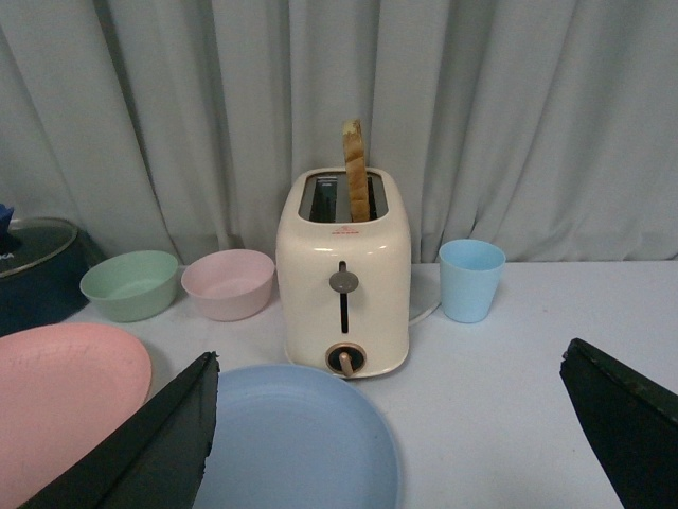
> Planning a pinch grasp: is the toaster narrower than the 70 mm finger gap?
A: Yes
B: No
B
> Any idea how far the pink plate at (74, 379) is from the light blue plate at (302, 442)?
A: 125 mm
B: 179 mm
C: 87 mm
D: 258 mm
D
> Which object lies further away from the lens, the pink plate at (74, 379) or the toaster?
A: the pink plate
B: the toaster
A
